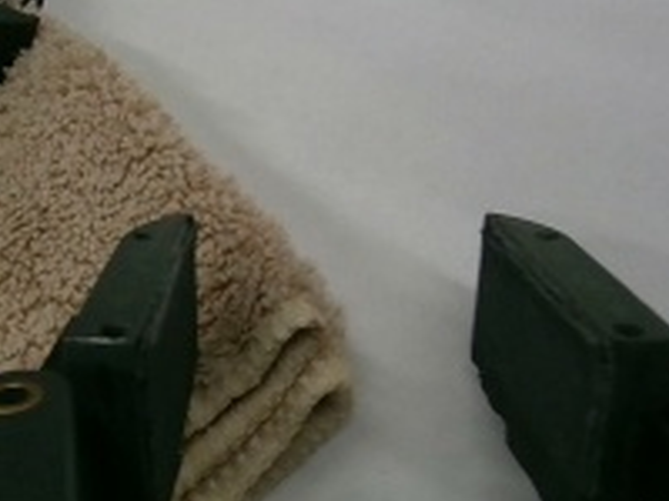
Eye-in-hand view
**What is the distance between the camera and the surface at column 346, row 155 (cm)?**
14.0

**How far away does the surface at column 332, row 248 sit from the point where this was shot (cm)?**
13.1

**Find the distance between the surface at column 329, row 278 and the camera. [cm]**
12.9

